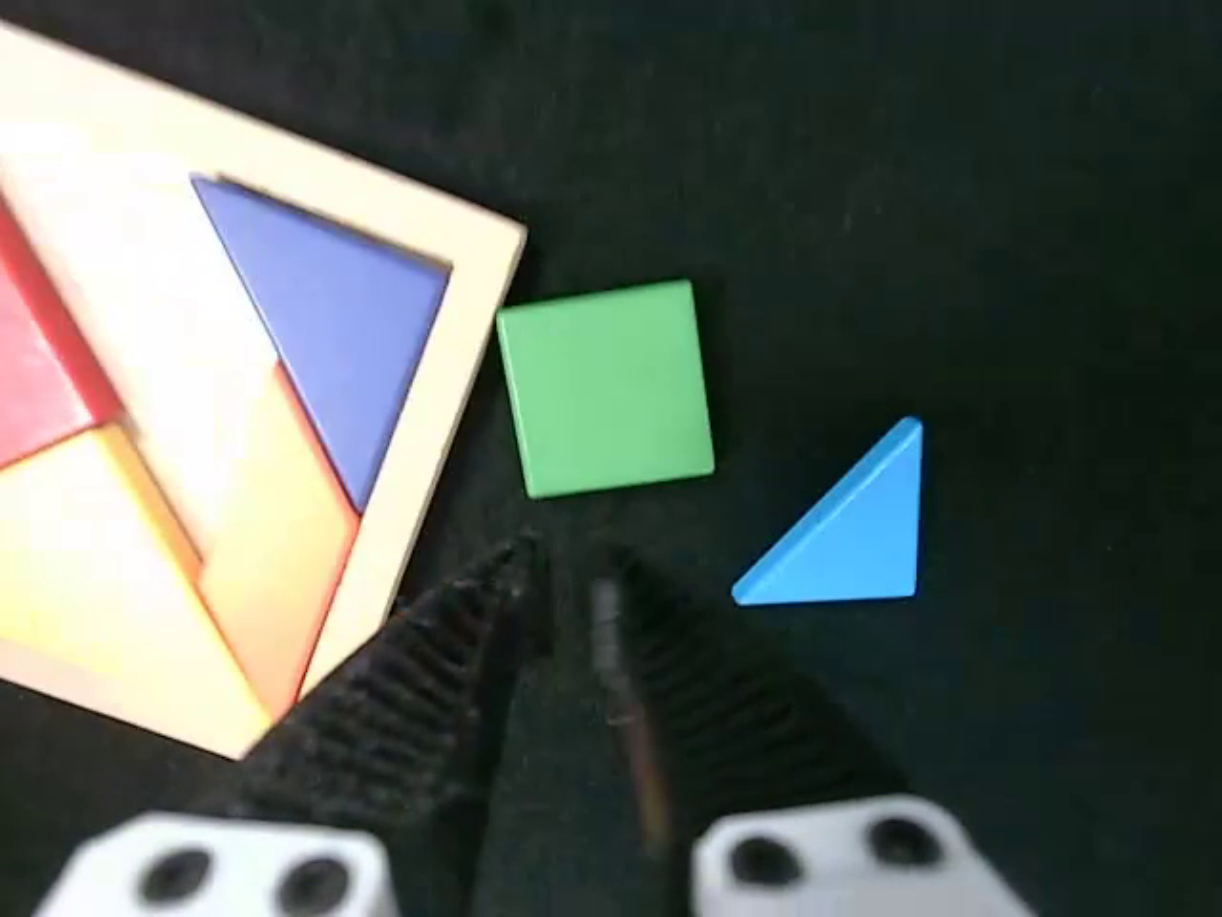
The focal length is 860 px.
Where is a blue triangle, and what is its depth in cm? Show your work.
Pixel: (841, 526)
Edges: (817, 500), (911, 595)
Size in pixels = √((911 - 817)² + (595 - 500)²) = 134 px
Real size ≈ 2.6 cm
Distance = focal length · real size / size in pixels = 860 · 2.6 / 134 = 16.7 cm
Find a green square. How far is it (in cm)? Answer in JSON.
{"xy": [608, 388], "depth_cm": 15.5}
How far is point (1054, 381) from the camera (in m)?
0.165
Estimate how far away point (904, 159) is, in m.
0.155
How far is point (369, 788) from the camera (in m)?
0.084
